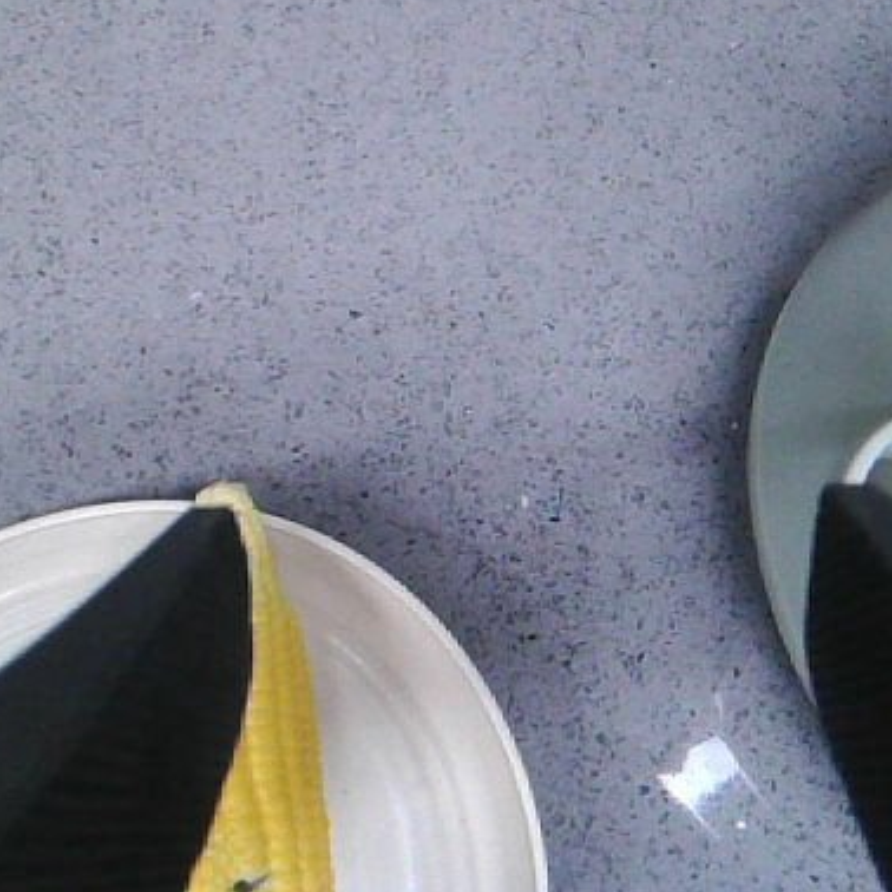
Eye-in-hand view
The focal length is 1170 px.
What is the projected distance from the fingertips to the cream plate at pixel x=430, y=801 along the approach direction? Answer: Close to 137 millimeters.
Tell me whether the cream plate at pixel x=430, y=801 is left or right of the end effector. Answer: I'd say left.
